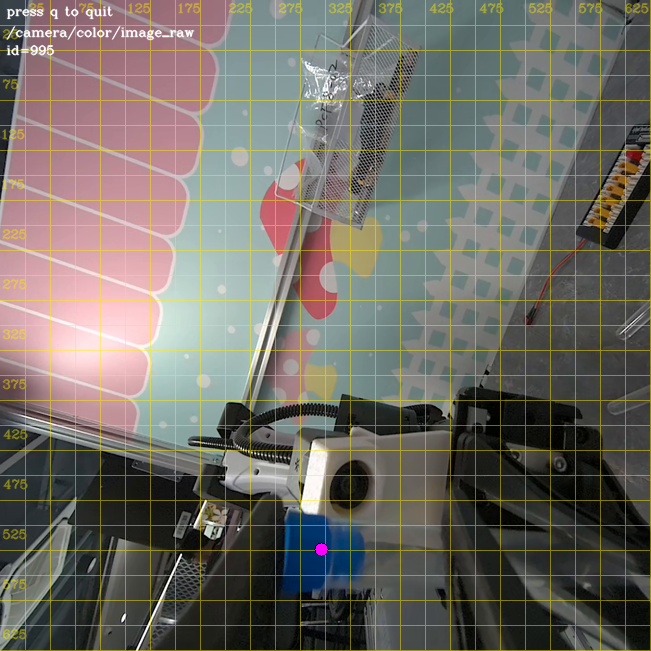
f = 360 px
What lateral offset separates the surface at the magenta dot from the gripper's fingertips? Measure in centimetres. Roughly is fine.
1 cm left
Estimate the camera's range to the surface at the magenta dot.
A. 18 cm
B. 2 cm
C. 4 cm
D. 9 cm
D
